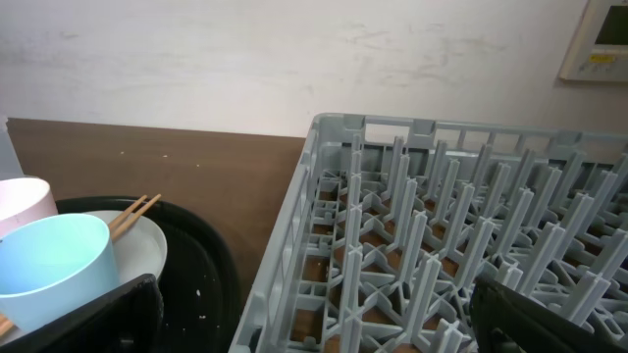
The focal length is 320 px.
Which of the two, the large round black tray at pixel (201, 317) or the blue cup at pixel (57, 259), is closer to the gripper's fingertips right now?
large round black tray
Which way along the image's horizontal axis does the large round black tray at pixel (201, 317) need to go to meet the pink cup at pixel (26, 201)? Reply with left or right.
left
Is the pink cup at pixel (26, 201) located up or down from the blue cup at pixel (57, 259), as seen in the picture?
up
